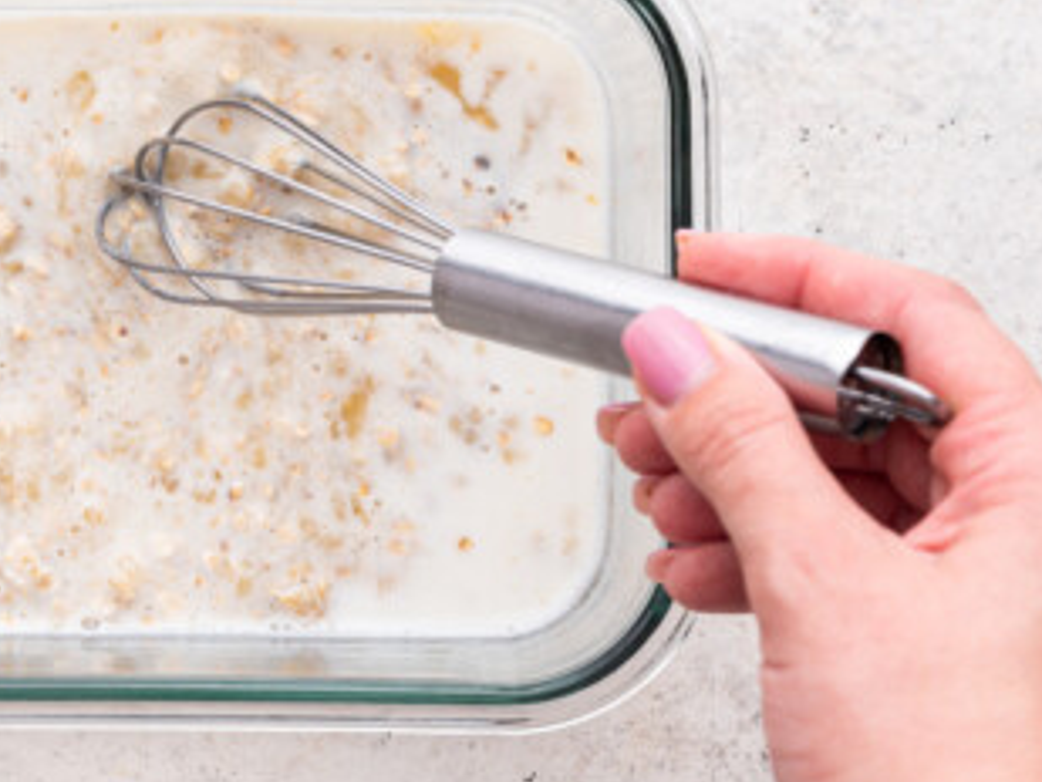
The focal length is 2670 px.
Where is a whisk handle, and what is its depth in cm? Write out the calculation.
Pixel: (615, 298)
Edge pixels: (440, 271), (945, 412)
Size in the image = sqrt((945 - 440)^2 + (412 - 271)^2) = 524 px
True size: about 8.8 cm
Distance from the camera = focal length * true size / size in the image = 2670 * 8.8 / 524 = 44.8 cm
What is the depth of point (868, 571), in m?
0.418
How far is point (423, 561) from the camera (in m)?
0.546
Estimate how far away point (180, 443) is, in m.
0.546
